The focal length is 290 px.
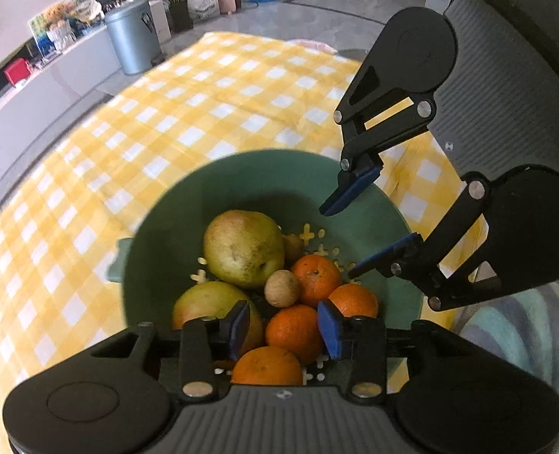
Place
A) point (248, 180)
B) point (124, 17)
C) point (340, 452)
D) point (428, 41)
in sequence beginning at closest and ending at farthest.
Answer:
point (340, 452), point (428, 41), point (248, 180), point (124, 17)

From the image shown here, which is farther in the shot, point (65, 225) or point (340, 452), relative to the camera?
point (65, 225)

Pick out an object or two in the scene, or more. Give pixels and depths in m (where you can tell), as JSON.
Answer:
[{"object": "striped teal sleeve", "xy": [510, 329]}, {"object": "green colander bowl", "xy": [282, 181], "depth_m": 0.236}, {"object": "grey bin", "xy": [134, 38], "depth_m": 1.088}]

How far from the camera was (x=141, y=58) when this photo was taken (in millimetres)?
1200

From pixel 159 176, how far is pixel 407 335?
30.9cm

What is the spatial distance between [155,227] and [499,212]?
205 millimetres

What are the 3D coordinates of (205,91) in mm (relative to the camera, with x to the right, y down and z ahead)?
(-115, -209, 400)

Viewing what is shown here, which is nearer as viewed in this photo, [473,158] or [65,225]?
[473,158]

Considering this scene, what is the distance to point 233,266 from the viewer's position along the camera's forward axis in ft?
0.650

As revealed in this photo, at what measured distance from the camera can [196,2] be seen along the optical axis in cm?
146.0

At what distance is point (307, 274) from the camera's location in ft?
0.693

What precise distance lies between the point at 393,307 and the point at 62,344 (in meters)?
0.310

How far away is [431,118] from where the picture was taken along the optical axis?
3.98 inches

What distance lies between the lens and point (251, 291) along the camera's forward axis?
213mm

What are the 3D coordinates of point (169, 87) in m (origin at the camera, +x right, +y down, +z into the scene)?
(-0.185, -0.236, 0.418)

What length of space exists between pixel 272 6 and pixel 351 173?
2.284 metres

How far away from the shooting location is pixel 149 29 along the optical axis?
3.641 feet

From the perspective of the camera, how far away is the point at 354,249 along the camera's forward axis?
237 mm
